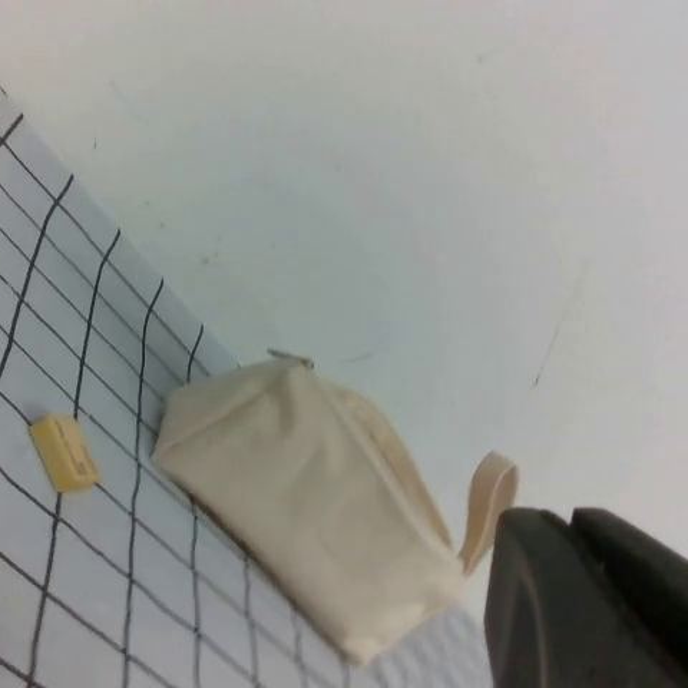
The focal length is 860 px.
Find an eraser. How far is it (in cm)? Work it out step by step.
Position in the image: (63, 455)
Endpoints: (47, 414), (80, 490)
Apparent span = sqrt((80 - 47)^2 + (490 - 414)^2) = 83 px
True span: about 3.8 cm
Depth = focal length * true span / apparent span = 860 * 3.8 / 83 = 39.4 cm
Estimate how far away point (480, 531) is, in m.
0.53
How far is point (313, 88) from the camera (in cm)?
57.3
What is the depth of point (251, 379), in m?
0.48
